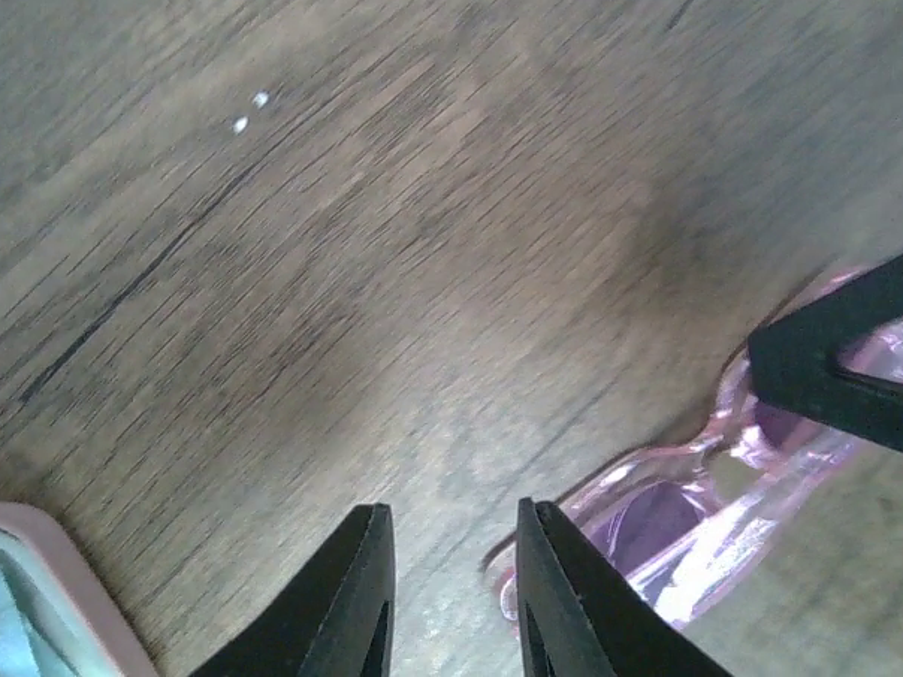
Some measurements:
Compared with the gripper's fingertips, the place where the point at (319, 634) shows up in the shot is lower.
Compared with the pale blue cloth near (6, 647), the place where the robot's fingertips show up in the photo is higher.
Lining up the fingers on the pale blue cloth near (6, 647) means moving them 9 centimeters to the left and 4 centimeters down.
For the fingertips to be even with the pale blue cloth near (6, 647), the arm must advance 1 centimeter.
